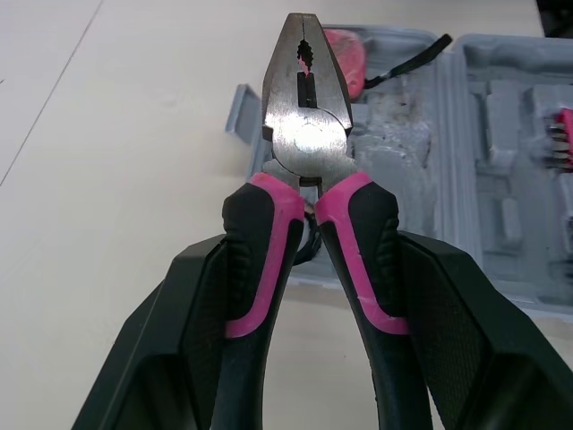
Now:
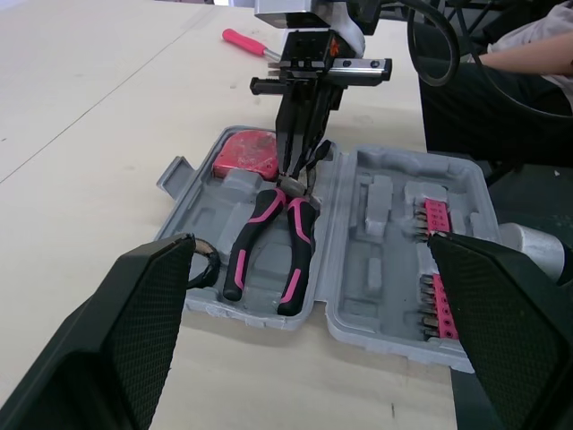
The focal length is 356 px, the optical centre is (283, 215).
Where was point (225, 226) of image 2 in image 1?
hidden
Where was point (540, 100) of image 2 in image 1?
out of view
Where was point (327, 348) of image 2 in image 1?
hidden
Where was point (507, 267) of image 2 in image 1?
on the gripper
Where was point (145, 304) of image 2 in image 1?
on the gripper
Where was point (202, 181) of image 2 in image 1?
hidden
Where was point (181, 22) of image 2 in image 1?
out of view
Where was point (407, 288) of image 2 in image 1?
[552, 234]
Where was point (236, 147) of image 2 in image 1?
hidden
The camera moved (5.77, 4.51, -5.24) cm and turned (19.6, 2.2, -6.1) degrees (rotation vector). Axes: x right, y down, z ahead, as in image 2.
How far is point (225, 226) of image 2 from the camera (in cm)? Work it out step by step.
Match in image 1: hidden, so can't triangulate
Depth by eye ≈ 27.9 cm
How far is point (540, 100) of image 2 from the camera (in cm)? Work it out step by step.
Match in image 1: out of view, so can't triangulate
Depth by eye ≈ 82.2 cm
